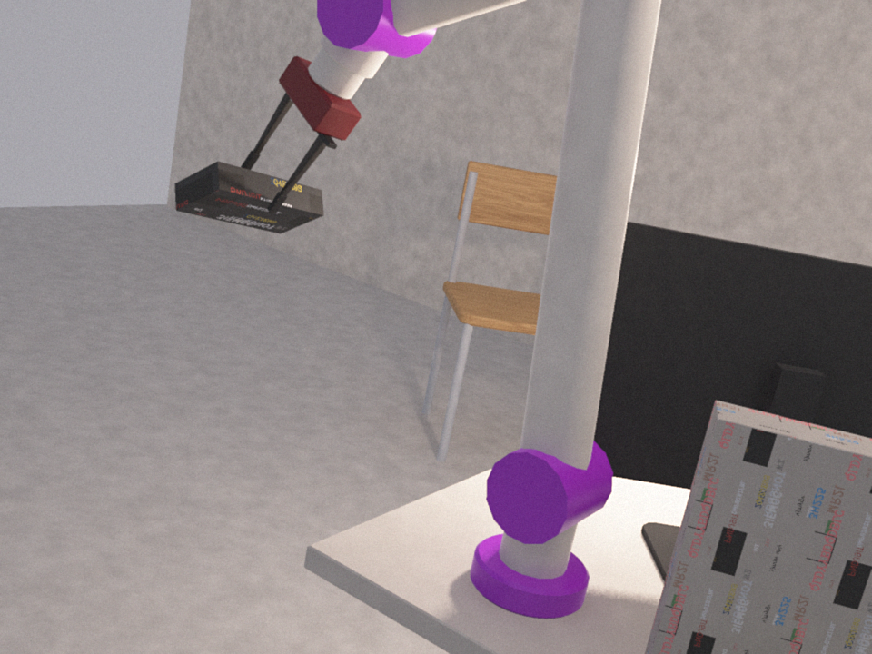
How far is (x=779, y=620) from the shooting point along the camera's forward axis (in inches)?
37.41

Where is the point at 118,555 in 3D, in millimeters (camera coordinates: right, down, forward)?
(-690, 496, 2205)

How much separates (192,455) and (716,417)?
2.053m

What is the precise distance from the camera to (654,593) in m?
1.199

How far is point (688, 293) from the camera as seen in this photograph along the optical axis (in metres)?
1.193

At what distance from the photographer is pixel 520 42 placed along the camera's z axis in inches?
169.90

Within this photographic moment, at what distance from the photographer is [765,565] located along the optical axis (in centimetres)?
94.1

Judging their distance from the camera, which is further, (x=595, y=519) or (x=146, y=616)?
(x=146, y=616)

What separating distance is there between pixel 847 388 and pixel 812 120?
2.675 m

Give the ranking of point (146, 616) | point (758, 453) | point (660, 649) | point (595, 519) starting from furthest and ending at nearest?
1. point (146, 616)
2. point (595, 519)
3. point (660, 649)
4. point (758, 453)

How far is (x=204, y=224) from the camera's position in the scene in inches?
218.90

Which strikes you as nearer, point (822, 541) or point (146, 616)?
point (822, 541)

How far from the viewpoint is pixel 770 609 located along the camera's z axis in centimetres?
95.0

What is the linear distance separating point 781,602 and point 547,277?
0.387 meters

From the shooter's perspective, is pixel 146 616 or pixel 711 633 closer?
pixel 711 633

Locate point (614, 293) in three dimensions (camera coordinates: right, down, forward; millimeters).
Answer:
(186, -35, 1059)

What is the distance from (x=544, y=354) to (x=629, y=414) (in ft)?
0.731

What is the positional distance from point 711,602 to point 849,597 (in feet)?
0.403

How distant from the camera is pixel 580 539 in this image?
130.1cm

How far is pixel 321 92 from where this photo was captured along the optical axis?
4.009ft

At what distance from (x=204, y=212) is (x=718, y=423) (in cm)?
71.1

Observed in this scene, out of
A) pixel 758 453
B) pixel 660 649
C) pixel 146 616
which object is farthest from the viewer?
pixel 146 616

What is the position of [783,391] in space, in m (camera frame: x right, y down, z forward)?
(0.411, 0.077, 1.202)
